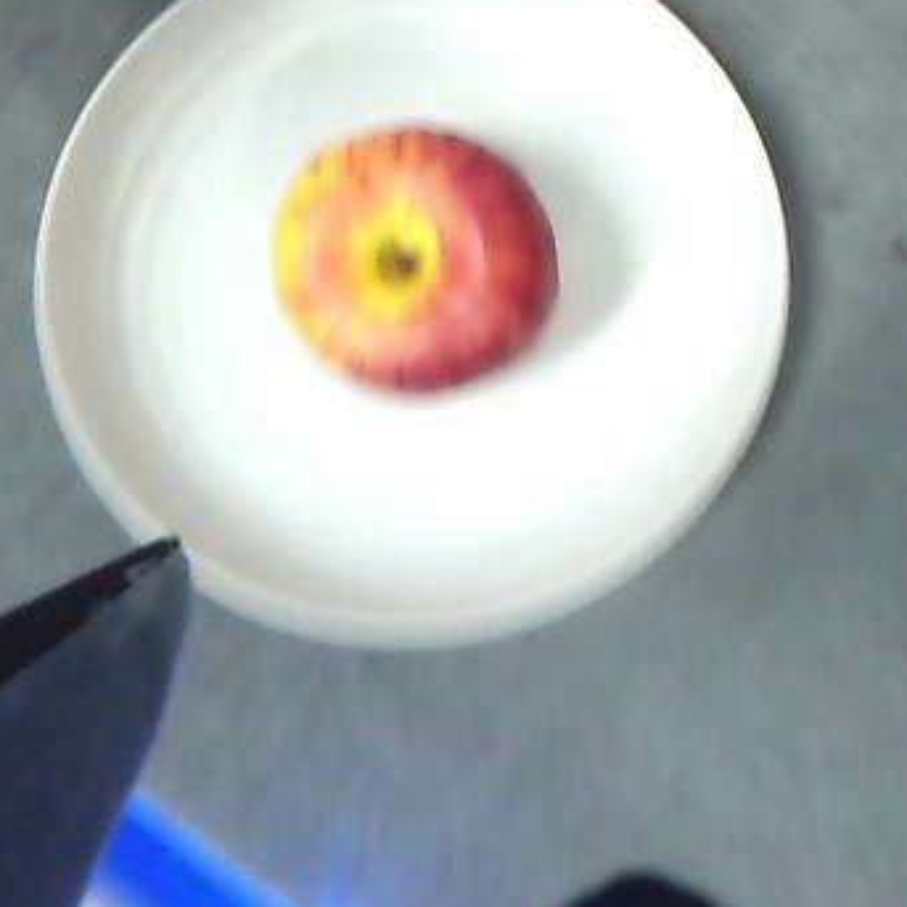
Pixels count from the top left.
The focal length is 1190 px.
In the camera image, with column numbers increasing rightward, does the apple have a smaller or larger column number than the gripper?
smaller
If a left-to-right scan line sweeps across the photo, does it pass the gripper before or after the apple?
after
